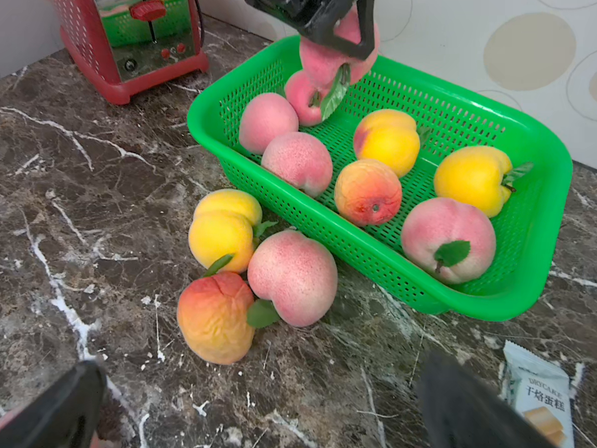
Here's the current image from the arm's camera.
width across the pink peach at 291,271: 3.2 inches.
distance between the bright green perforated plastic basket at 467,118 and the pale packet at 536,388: 10.6 inches.
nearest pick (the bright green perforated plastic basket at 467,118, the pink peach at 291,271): The pink peach.
